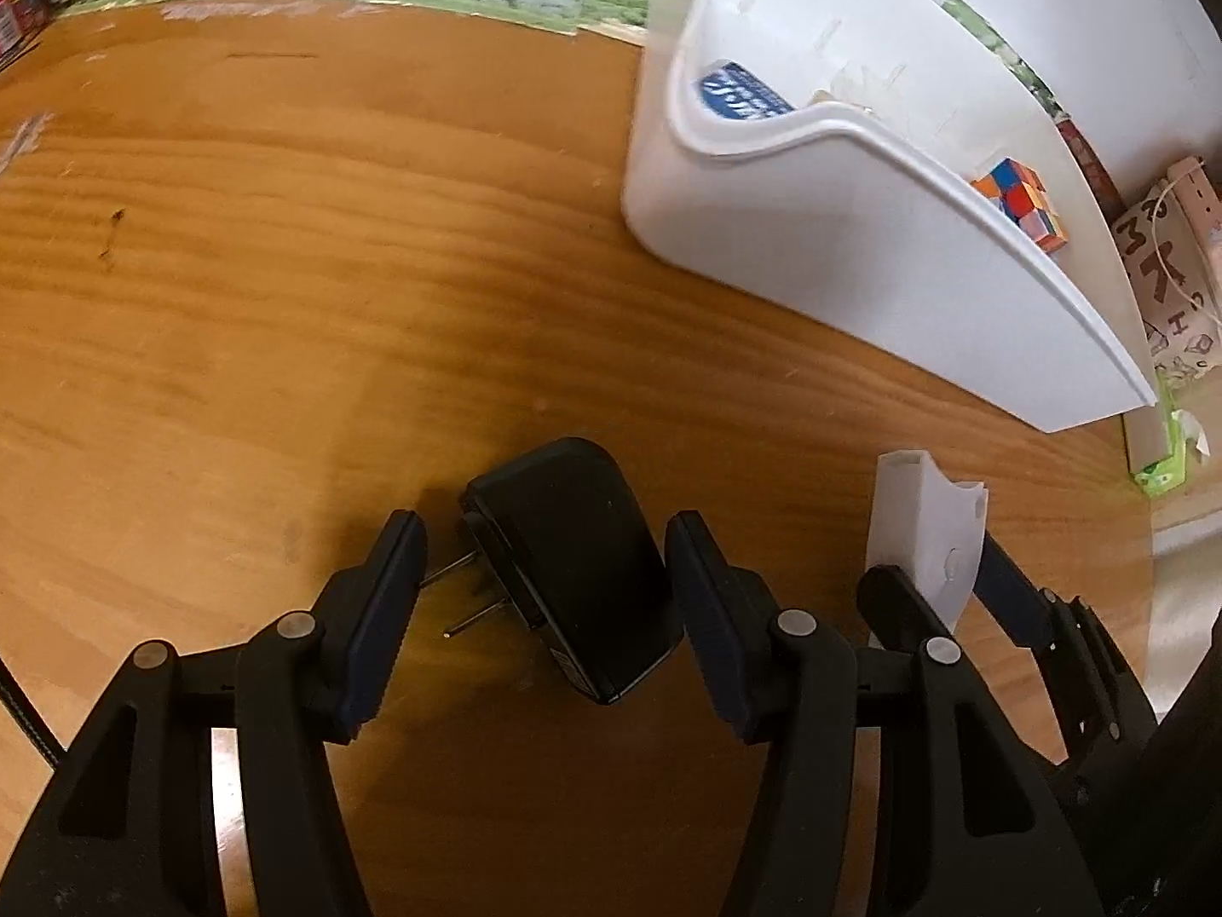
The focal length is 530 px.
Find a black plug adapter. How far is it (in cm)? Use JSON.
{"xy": [556, 524], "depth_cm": 10.7}
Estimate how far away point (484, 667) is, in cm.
11.6
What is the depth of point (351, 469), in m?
0.126
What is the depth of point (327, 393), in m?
0.131
